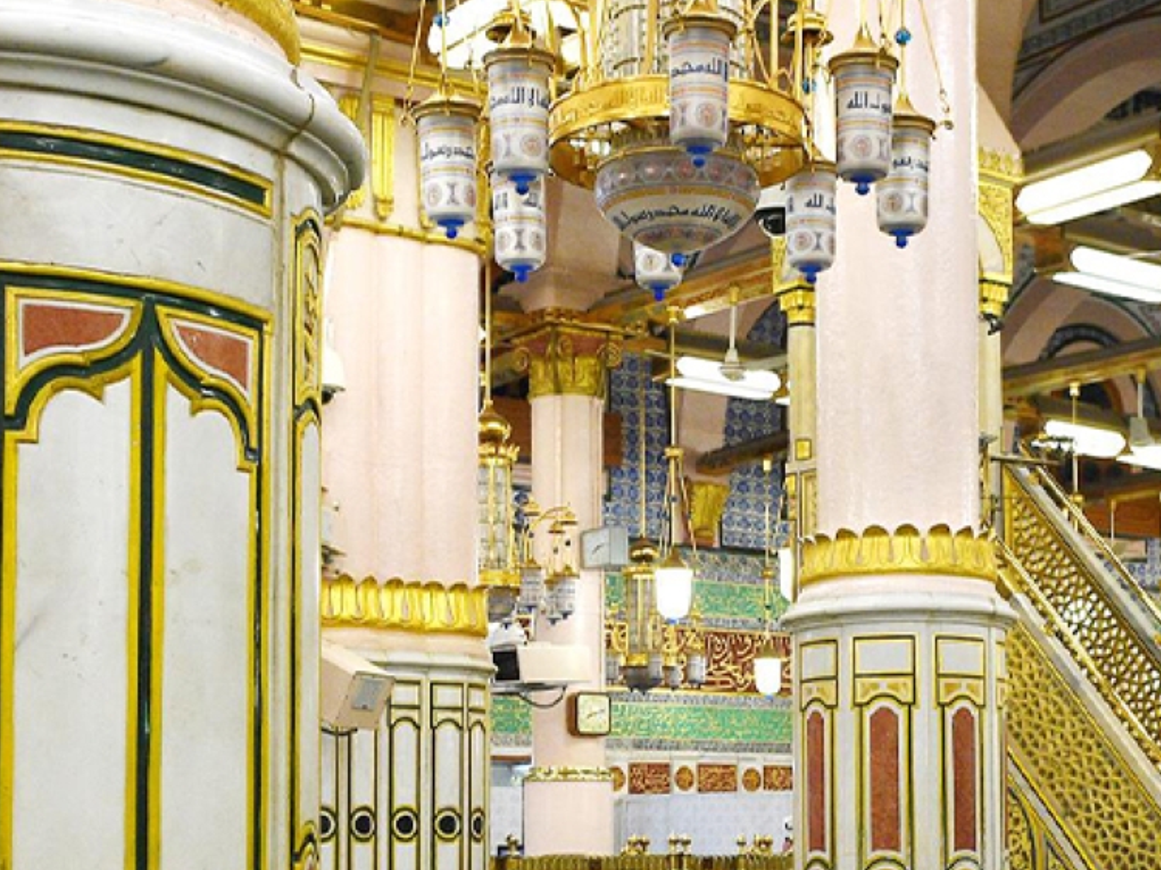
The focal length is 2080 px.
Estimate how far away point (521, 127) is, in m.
5.164
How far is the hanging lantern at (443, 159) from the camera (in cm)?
545.3
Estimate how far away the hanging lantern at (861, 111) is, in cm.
510.2
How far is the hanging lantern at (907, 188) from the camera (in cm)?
546.1
